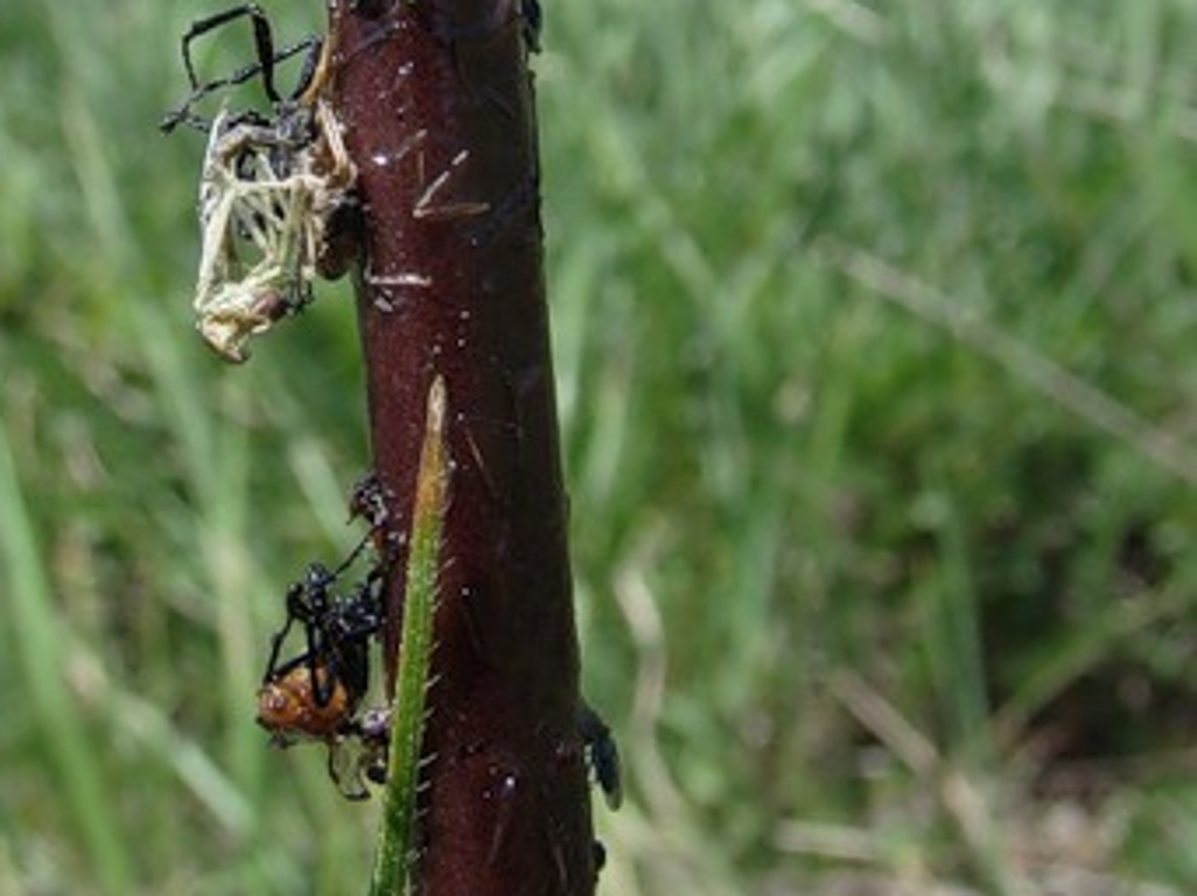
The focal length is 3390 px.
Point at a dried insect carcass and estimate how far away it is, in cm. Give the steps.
Pixel: (267, 190)
Endpoints: (239, 362), (264, 15)
Size in the image = √((264 − 239)² + (362 − 15)²) = 348 px
Real size ≈ 1.5 cm
Distance = focal length × real size / size in the image = 3390 × 1.5 / 348 = 14.6 cm
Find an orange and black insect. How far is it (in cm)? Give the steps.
Pixel: (330, 673)
Endpoints: (327, 568), (348, 796)
Size in the image = √((348 − 327)² + (796 − 568)²) = 229 px
Real size ≈ 1.1 cm
Distance = focal length × real size / size in the image = 3390 × 1.1 / 229 = 16.3 cm
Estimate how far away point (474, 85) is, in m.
0.14
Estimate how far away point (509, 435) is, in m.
0.14
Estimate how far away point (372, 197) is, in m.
0.14
